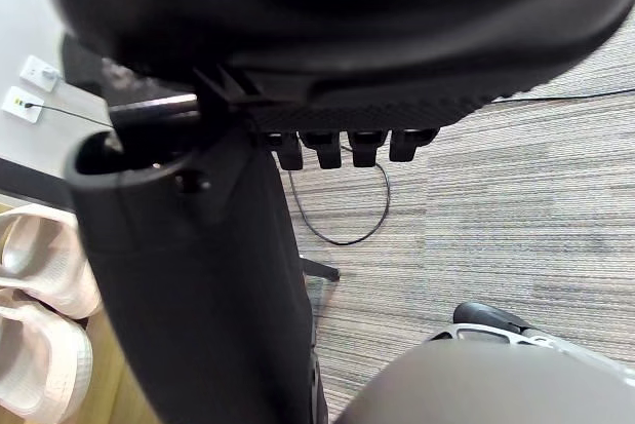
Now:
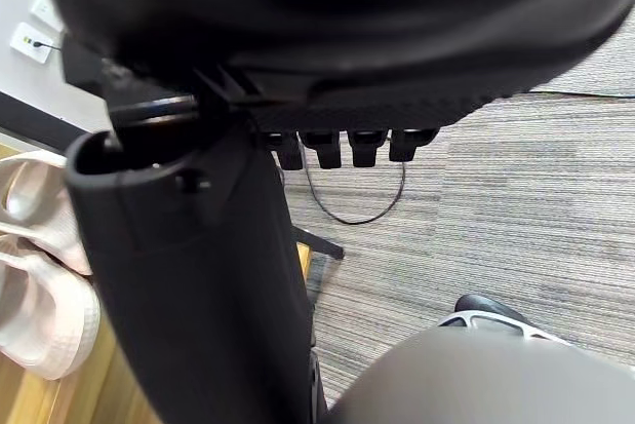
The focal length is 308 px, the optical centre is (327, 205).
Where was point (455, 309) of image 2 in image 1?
[454, 318]
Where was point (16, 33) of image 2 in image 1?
[8, 97]
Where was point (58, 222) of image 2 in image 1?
[51, 271]
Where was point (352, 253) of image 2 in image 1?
[347, 273]
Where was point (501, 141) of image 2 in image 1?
[476, 150]
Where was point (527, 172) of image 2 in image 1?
[505, 177]
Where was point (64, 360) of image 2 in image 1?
[59, 406]
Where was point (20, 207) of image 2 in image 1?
[14, 261]
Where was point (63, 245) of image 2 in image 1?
[55, 292]
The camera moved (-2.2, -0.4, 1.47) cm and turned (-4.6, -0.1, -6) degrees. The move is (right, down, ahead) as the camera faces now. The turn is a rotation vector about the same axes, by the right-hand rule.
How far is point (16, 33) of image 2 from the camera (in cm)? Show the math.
Match in image 1: (8, 97)
Lens distortion: too large to triangulate
Estimated depth ≈ 82.2 cm
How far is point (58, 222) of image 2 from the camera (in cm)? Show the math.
Match in image 1: (51, 271)
Lens distortion: small
With the camera's turn undone = (51, 271) rotated by (4.6, 0.1, 6) degrees = (51, 217)
Parallax in x = 51 - 58 = -7 px, too small to triangulate
Estimated depth ≈ 27.9 cm
